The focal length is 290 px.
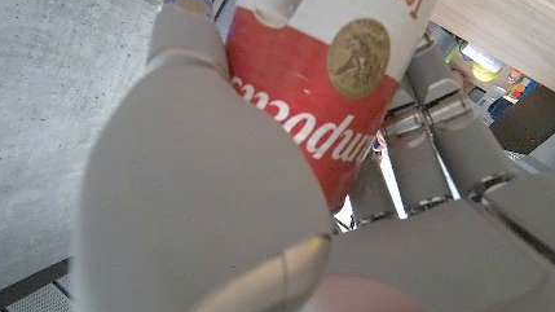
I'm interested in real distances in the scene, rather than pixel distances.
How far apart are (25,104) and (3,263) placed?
2.292 feet

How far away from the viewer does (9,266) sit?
4.329 ft

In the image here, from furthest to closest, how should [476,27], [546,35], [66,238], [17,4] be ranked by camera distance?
[66,238] > [17,4] > [476,27] > [546,35]

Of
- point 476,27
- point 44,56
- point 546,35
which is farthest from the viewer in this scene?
point 44,56

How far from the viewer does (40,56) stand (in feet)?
3.138

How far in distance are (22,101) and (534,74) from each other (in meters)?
1.328

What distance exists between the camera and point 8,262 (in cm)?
130.3

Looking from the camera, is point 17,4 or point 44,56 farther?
point 44,56

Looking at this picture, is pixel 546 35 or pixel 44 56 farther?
pixel 44 56

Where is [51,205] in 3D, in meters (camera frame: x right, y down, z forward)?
(-0.974, 0.194, 1.331)

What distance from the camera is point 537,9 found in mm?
248

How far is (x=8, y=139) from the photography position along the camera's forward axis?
1.019 meters

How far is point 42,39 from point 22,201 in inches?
24.44

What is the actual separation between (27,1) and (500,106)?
4.681 feet

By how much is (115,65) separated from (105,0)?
0.805ft

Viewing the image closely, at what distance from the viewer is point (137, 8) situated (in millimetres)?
1135

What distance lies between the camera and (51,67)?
1.000 metres

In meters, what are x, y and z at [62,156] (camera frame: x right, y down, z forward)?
(-0.869, -0.002, 1.242)

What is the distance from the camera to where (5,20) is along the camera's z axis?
82.8cm

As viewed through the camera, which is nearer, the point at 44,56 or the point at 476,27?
the point at 476,27

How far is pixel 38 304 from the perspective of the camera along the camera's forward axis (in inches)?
54.06

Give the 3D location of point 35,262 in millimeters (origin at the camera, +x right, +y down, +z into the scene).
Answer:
(-1117, 452, 1439)

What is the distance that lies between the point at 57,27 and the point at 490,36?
45.58 inches
